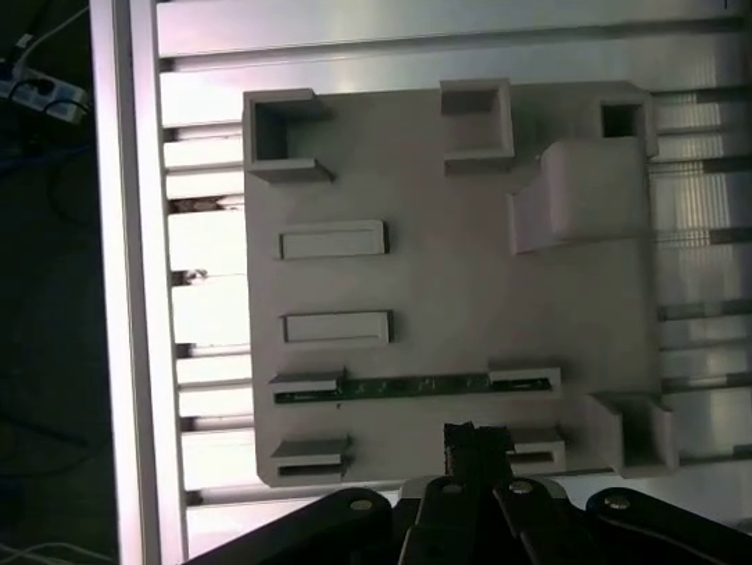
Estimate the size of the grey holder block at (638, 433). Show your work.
Real size: about 4.2 cm
Edges: (592, 439), (675, 429)
Size in the image = sqrt((675 - 592)^2 + (439 - 429)^2) = 84 px
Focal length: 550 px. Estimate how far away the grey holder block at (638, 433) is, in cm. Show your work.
Distance from the camera = focal length * real size / size in the image = 550 * 4.2 / 84 = 27.5 cm
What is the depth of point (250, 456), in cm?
29.7
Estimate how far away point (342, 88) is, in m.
0.303
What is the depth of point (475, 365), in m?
0.292
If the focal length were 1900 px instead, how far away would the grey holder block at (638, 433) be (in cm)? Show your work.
Distance from the camera = focal length * real size / size in the image = 1900 * 4.2 / 84 = 95.0 cm
